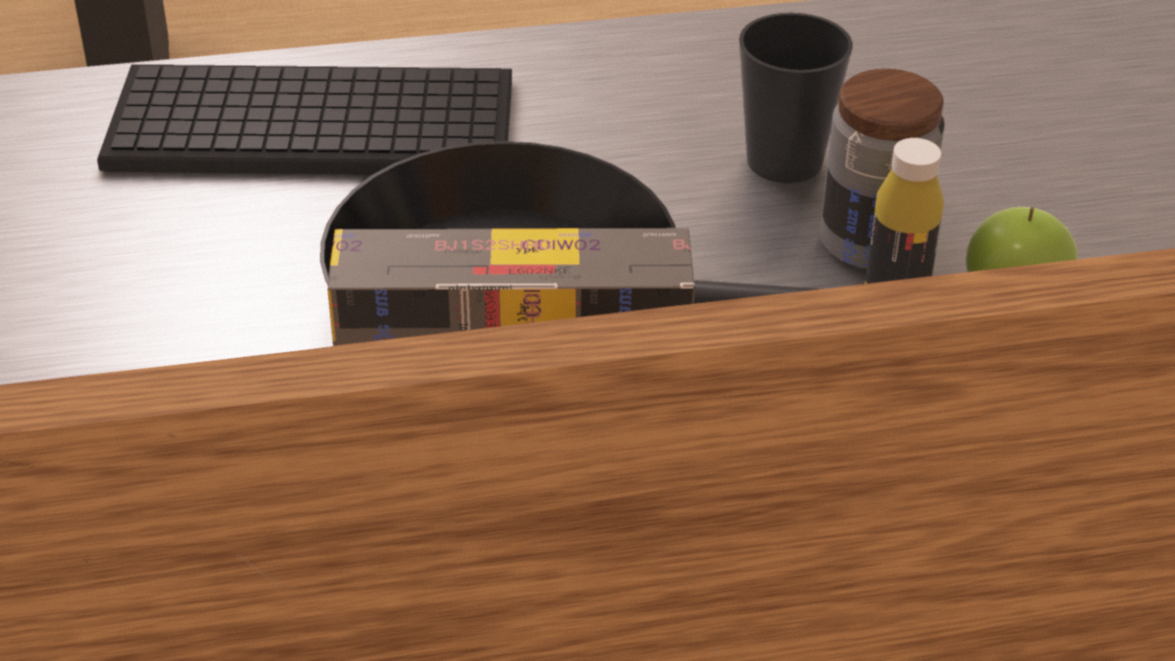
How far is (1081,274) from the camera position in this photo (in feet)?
1.79

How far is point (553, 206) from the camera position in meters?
1.34

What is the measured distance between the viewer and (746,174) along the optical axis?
4.549 feet

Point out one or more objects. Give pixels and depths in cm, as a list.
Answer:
- keyboard (298, 117): 141.0 cm
- bottle (907, 215): 120.5 cm

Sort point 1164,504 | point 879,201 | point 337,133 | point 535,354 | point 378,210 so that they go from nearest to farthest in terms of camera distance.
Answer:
point 535,354 < point 1164,504 < point 879,201 < point 378,210 < point 337,133

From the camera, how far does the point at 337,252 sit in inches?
41.31

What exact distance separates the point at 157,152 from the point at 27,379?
0.790 ft

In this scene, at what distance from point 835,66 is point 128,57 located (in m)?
1.73

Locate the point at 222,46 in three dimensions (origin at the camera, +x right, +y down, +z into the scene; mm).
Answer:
(-645, -502, 3298)

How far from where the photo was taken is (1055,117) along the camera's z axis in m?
1.45

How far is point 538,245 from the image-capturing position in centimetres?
105.5

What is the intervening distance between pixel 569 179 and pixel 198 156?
278 millimetres

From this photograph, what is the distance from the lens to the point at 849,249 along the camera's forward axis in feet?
4.23

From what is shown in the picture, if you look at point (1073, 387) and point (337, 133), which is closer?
point (1073, 387)

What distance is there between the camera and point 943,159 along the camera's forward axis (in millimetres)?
1404

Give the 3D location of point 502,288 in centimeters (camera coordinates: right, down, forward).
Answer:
(-4.7, -2.3, 102.7)

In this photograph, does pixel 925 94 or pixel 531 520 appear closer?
pixel 531 520
